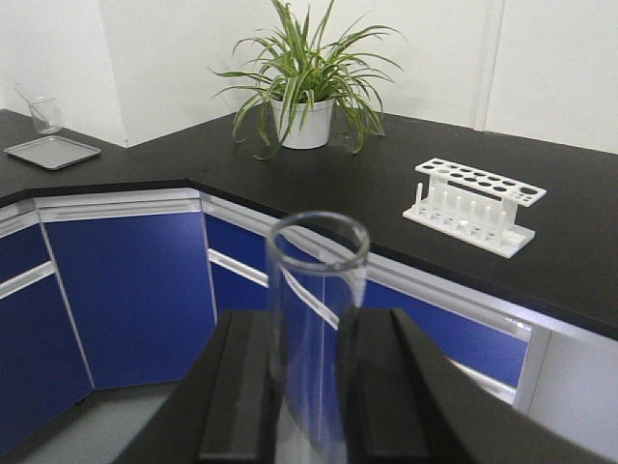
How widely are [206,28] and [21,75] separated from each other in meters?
0.613

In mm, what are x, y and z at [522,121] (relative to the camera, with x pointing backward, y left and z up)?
(-1324, -588, 265)

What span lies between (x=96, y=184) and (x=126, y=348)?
1.722 ft

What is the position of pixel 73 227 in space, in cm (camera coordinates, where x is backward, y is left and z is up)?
(-116.9, 57.4, -2.5)

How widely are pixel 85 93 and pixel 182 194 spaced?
17.28 inches

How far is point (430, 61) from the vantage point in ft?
4.637

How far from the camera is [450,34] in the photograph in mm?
1347

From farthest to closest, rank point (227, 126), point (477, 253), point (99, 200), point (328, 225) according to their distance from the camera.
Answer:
point (227, 126)
point (99, 200)
point (477, 253)
point (328, 225)

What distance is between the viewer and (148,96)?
1301mm

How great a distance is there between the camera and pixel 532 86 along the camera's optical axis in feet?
4.181

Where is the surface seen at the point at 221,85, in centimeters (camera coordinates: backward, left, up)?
(-150.6, 27.7, 41.6)

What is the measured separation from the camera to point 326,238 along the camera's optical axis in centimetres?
9.7

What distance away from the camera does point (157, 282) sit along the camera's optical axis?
50.46 inches

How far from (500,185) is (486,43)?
24.95 inches

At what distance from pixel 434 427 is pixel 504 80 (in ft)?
4.575

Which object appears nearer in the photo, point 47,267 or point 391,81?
point 47,267

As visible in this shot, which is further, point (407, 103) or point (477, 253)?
point (407, 103)

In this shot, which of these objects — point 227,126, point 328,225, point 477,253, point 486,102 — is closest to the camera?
point 328,225

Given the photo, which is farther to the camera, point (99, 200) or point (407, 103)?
point (407, 103)

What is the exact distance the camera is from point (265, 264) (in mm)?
1130

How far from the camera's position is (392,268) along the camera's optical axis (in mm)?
867

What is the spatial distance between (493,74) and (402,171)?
0.447m

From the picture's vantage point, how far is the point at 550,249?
82.5 centimetres
